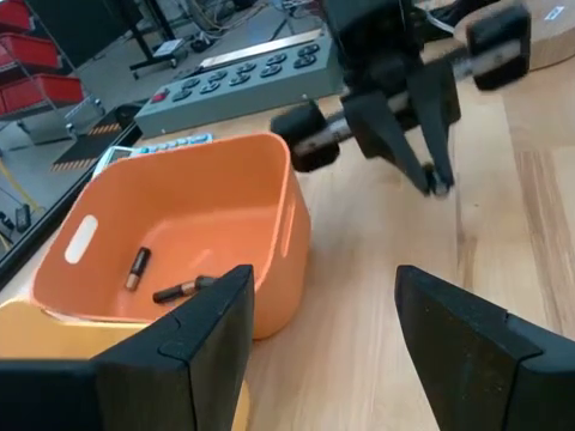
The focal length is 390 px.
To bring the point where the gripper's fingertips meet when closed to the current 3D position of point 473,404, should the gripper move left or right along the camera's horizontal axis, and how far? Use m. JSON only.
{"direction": "right", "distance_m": 0.022}

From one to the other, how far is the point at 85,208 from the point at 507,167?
369mm

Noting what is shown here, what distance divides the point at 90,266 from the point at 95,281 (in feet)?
0.047

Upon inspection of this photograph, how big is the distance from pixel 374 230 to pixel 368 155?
2.69 inches

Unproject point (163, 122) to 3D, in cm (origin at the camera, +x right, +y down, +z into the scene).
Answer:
(-20.0, -14.9, 62.9)

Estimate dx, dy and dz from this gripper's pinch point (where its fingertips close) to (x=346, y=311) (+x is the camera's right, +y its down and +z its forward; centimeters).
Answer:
(3.0, 4.8, 16.5)

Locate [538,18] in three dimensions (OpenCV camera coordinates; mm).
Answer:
(284, -223, 433)

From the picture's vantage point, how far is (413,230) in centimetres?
30.9

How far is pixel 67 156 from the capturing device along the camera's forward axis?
3.787 metres

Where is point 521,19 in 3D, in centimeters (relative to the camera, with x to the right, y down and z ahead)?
(14.8, -12.4, 24.2)

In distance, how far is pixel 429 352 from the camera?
85mm

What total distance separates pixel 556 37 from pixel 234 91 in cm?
39.8

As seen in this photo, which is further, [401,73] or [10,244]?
[10,244]

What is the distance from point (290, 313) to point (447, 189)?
0.444 feet

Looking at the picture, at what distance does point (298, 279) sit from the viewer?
0.926ft

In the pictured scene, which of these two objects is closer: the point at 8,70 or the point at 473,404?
the point at 473,404

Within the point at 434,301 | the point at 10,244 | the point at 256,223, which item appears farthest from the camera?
the point at 10,244

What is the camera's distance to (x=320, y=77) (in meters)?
0.529

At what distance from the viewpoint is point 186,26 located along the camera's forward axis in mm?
5630

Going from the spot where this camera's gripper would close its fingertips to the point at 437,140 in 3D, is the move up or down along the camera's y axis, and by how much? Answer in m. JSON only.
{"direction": "up", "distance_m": 0.069}

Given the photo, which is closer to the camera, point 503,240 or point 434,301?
point 434,301

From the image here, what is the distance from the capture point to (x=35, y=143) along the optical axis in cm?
438.9

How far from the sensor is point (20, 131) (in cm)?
467.3

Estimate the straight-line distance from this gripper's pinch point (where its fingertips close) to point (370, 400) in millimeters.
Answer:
149

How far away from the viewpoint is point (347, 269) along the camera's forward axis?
0.302 meters

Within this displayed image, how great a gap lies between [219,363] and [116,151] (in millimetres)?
531

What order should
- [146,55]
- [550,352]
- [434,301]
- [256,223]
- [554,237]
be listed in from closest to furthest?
[550,352] → [434,301] → [554,237] → [256,223] → [146,55]
